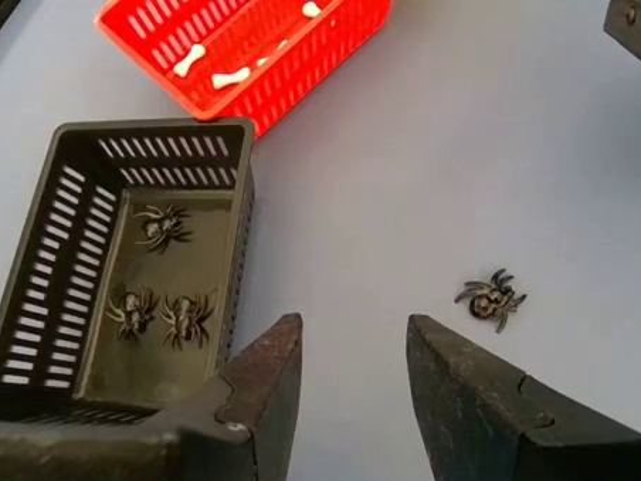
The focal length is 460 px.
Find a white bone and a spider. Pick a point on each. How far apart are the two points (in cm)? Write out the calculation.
White bone: pixel (197, 50), depth ≈ 30.7 cm
Spider: pixel (494, 302), depth ≈ 22.3 cm
Difference across the image ≈ 22.9 cm
Depth difference = 30.7 − 22.3 = 8.4 cm
Total distance = √(difference across the image² + depth difference²) = √(22.9² + 8.4²) = 24.4 cm
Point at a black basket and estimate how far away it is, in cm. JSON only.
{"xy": [71, 373], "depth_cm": 24.7}
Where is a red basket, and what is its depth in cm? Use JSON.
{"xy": [241, 29], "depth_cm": 31.0}
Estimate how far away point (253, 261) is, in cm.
25.8
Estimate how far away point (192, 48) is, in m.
0.31
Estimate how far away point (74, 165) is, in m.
0.25
